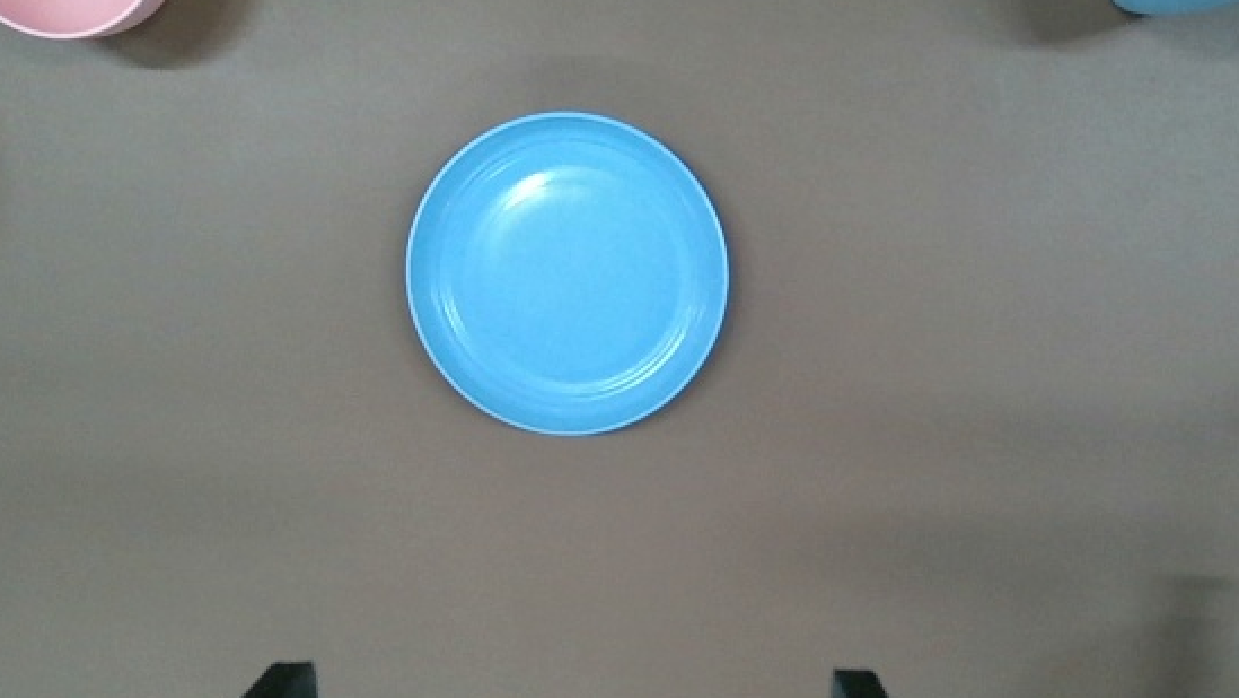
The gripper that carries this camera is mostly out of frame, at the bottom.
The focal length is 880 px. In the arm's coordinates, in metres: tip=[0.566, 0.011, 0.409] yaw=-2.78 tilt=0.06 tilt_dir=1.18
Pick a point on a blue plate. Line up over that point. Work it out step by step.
Blue plate: at (567, 242)
Where the gripper would land: (642, 364)
Error right in the image ≈ -0.047 m
Error up in the image ≈ 0.077 m
Image right, in the arm's axes = (cos(yaw), sin(yaw)) = (cos(-2.78), sin(-2.78)) = (-0.935, -0.354)
Image up, in the arm's axes = (-sin(yaw), cos(yaw)) = (0.354, -0.935)
Move = error right × image right + error up × image up = -0.047 × (-0.935, -0.354) + 0.077 × (0.354, -0.935) = (0.071, -0.055) m
Target = tip + move = (0.566, 0.011) + (0.071, -0.055) = (0.637, -0.044) m
Distance to move = √(0.071² + (-0.055)²) = 0.090 m
Lined up already (within 0.02 m)? 0.090 ≥ 0.02, so no
